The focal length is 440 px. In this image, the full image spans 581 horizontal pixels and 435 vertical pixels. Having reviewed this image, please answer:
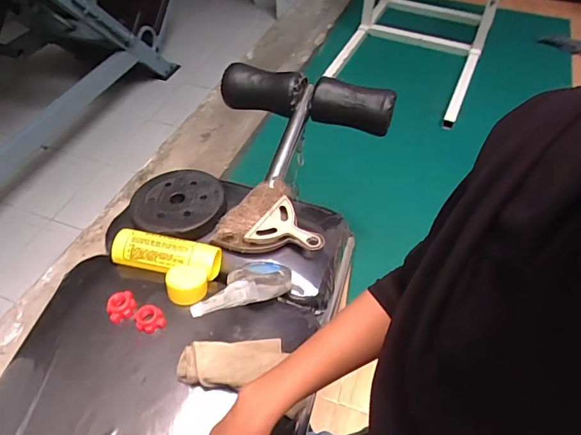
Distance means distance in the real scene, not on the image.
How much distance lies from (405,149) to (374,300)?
1.513 meters

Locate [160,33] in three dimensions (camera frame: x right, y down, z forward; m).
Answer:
(-0.663, -0.937, 2.263)

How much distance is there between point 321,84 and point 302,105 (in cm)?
7.7

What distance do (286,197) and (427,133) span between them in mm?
1237

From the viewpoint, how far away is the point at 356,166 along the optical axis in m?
1.791

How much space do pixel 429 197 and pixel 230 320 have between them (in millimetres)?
1548

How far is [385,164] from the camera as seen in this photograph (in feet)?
6.043

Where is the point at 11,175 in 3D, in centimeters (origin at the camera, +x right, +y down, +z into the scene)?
(-117.1, -17.6, 186.8)

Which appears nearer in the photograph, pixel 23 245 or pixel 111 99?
pixel 23 245

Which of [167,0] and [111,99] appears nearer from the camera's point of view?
[167,0]

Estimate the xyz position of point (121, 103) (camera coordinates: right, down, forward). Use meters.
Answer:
(-0.917, -0.619, 2.408)

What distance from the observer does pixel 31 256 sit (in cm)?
188.0

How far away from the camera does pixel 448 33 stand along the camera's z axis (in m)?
2.141

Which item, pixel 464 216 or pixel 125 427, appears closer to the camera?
pixel 464 216

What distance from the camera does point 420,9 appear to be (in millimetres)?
2185

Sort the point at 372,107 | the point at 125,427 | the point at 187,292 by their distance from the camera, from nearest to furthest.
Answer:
the point at 125,427, the point at 187,292, the point at 372,107

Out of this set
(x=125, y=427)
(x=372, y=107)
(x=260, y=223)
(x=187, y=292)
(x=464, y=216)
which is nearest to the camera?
(x=464, y=216)

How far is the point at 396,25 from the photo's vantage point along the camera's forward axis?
2166 mm

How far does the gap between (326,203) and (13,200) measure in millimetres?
1342

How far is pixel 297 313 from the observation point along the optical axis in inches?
29.17

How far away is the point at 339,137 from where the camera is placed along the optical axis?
1668 mm

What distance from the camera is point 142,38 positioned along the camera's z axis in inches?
90.94

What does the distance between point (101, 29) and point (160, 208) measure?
5.592 feet
